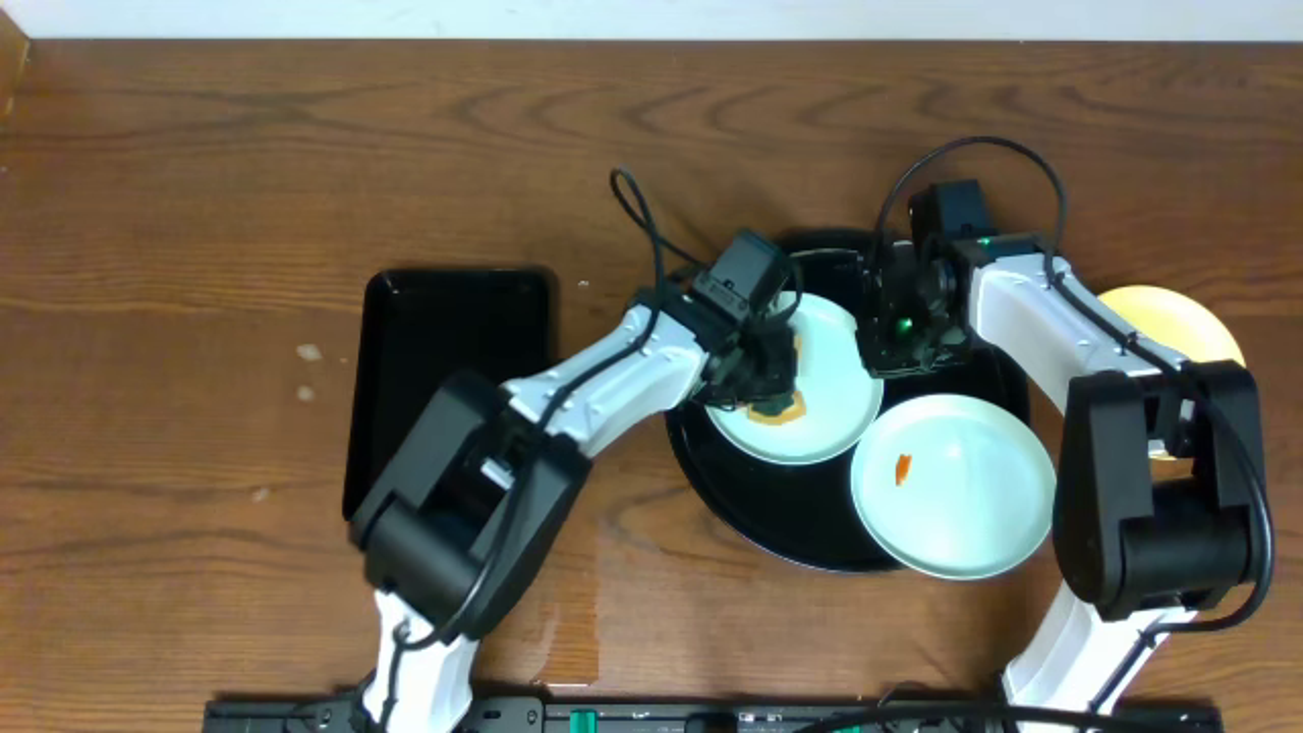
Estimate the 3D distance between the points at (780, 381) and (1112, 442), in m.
0.351
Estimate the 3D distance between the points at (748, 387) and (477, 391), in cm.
35.6
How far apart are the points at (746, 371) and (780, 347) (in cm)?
5.2
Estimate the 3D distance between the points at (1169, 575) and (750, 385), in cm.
38.1
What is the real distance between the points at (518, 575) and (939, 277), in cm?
38.8
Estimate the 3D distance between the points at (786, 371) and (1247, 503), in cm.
38.2
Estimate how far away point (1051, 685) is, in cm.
62.4
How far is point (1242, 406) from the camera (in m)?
0.486
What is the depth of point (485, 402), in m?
0.499
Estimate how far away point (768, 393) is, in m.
0.814
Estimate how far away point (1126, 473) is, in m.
0.485
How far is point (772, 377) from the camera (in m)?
0.815
